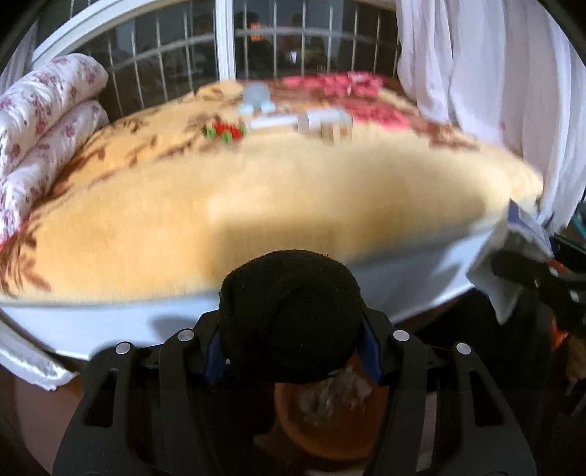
Which of the two, the point at 212,356 or the point at 394,207, is further from the camera? point at 394,207
Identify whichever of the point at 290,246 and the point at 307,355 lies farther from the camera. point at 290,246
Is it the point at 429,226 or the point at 188,351 that's farther from the camera? point at 429,226
How far away does the point at 288,247 sit from the point where this was shot in mm? No need to be exact. Leave out the unit. 172
Can you estimate how far the point at 290,246 is from the point at 188,351 in mm? No need to be exact. Leave out the unit. 117
